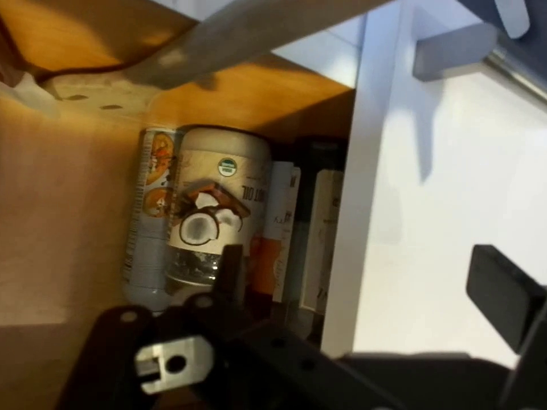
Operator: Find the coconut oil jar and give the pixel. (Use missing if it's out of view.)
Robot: 219,200
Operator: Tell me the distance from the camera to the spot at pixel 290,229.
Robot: 31.3 cm
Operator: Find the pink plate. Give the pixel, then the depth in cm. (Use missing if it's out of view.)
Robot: missing
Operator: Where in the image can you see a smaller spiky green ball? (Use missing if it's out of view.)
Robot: missing
